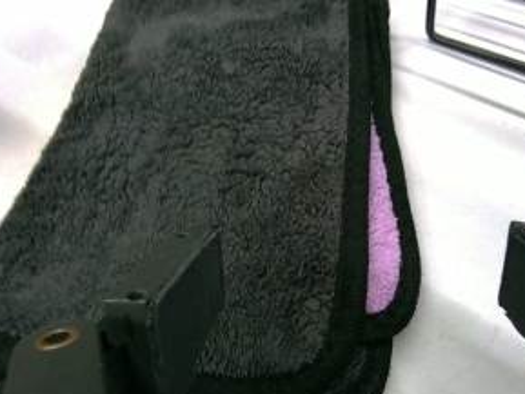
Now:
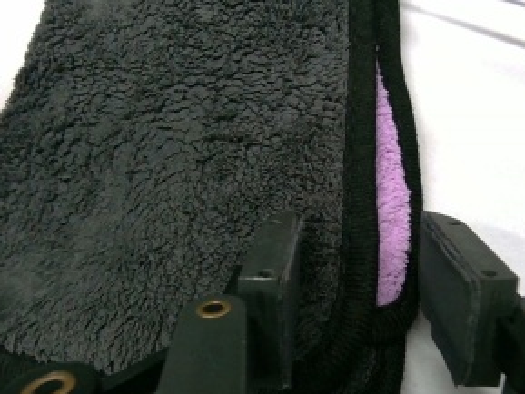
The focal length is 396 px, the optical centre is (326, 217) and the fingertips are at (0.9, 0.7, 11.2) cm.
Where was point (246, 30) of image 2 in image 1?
[263, 82]
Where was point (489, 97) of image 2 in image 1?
[465, 146]
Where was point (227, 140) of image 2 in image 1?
[245, 174]
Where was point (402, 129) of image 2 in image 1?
[391, 169]
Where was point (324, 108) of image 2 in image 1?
[327, 151]
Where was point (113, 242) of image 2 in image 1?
[144, 254]
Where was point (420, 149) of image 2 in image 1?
[408, 185]
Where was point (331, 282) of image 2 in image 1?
[328, 293]
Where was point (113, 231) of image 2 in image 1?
[144, 245]
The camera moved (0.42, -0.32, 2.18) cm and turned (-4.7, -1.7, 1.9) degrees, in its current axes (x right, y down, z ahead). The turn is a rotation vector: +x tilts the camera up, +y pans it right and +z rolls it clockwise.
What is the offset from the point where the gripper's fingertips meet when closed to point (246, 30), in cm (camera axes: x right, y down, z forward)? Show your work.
Same point in image 1: (263, 82)
Lens distortion: small
Without the rotation = (263, 82) rotated by (4.7, 1.7, -1.9) degrees = (268, 47)
Shift in x = 268 - 246 = 22 px
Pixels from centre = 268 - 326 = -58 px
Depth = (focal length * move right - pixels from centre * move ahead) / shift = (396 * 0.42 - (-58) * 2.18) / 22 = (166.32 - (-126.44)) / 22 = 292.76 / 22 = 13.3 cm
Right of the camera = (x - centre x) * depth / focal length = (246 - 326) * 13.3 / 396 = -2.7 cm
Down from the camera = (y - centre y) * depth / focal length = (30 - 217) * 13.3 / 396 = -6.3 cm
From the fingertips = (right, down, depth) - fingertips = (-2.7, -6.3, 13.3) - (0.9, 0.7, 11.2) = (-3.6, -7.0, 2.1) cm
Between the fingers? no
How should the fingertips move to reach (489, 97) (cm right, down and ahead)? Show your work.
Same point in image 1: (465, 146)
Lens distortion: small, but the point shifts too little to triangulate reliably
Depth by eye: about 13.8 cm
Right of the camera = (x - centre x) * depth / focal length = (489 - 326) * 13.8 / 396 = 5.7 cm
Down from the camera = (y - centre y) * depth / focal length = (97 - 217) * 13.8 / 396 = -4.2 cm
From the fingertips = (right, down, depth) - fingertips = (5.7, -4.2, 13.8) - (0.9, 0.7, 11.2) = (4.8, -4.9, 2.6) cm
Between the fingers? no
